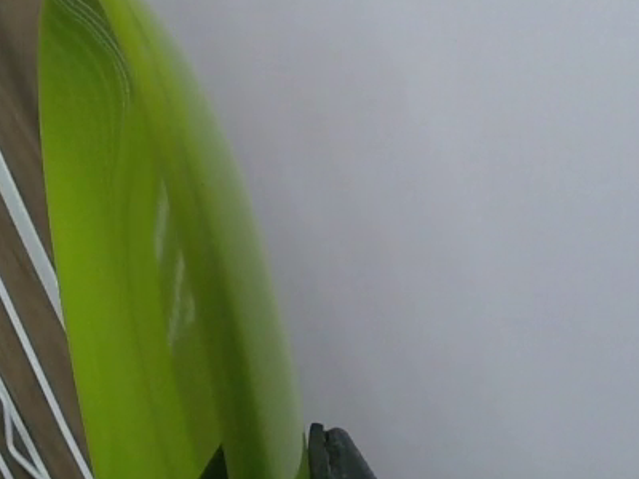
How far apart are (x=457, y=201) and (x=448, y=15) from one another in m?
0.109

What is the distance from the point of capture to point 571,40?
12.95 inches

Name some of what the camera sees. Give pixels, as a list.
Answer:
- plate [158, 273]

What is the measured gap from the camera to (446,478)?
1.566 feet

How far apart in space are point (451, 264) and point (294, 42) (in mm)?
172

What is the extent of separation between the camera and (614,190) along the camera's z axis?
13.73 inches

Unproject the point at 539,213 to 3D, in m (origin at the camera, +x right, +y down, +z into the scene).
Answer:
(0.127, -0.015, 0.371)

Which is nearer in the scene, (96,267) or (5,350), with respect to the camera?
(96,267)

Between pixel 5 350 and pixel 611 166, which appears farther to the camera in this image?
pixel 5 350

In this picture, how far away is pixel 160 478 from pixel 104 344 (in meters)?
0.039

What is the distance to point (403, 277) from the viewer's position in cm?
42.5

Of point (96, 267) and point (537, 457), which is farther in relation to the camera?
point (537, 457)

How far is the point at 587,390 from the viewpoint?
15.82 inches

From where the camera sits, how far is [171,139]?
6.7cm

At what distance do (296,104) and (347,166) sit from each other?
0.053m

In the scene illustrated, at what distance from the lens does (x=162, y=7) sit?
42.0 cm

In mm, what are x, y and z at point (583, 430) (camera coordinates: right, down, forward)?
(170, 124, 414)

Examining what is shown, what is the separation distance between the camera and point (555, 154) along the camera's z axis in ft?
1.162
